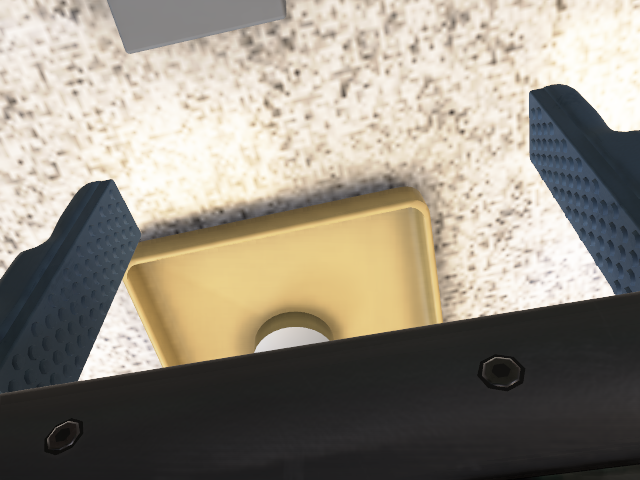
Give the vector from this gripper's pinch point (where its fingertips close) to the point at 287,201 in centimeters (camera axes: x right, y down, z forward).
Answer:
(-2.1, -0.6, 21.5)

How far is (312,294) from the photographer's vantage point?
39.9 centimetres

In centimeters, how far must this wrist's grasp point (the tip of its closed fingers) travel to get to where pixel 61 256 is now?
6.8

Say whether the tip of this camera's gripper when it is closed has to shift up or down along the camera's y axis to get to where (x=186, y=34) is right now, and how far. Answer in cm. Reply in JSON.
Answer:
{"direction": "up", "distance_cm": 7.9}

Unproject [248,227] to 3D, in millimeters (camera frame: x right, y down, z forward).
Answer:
(-45, -8, 354)

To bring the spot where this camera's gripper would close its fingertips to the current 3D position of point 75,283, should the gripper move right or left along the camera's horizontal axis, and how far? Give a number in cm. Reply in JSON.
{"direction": "left", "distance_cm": 5.5}

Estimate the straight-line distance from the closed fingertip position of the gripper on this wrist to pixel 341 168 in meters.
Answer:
0.208

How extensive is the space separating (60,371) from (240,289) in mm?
278

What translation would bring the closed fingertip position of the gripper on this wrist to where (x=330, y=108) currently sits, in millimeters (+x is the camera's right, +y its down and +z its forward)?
(7, -60, 186)

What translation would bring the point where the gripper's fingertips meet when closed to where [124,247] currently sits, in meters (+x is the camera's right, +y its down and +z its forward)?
(-0.053, 0.022, -0.001)

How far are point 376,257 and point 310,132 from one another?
100 mm

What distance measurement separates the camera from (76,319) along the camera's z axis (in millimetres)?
124

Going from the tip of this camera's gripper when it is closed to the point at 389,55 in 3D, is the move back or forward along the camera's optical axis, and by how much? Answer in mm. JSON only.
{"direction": "forward", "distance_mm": 173}

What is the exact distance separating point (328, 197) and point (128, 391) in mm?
303

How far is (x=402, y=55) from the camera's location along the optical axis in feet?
1.066

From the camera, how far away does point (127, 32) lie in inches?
10.39

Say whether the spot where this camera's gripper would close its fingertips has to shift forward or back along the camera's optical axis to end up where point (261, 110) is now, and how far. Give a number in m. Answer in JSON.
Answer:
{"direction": "forward", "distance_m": 0.185}

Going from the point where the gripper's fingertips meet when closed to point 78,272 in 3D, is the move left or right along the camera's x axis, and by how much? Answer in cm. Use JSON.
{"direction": "left", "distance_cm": 5.5}

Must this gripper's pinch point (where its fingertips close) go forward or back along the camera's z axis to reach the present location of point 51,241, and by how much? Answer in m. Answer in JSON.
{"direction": "back", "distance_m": 0.021}

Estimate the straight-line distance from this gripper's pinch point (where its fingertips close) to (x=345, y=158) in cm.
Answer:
20.6
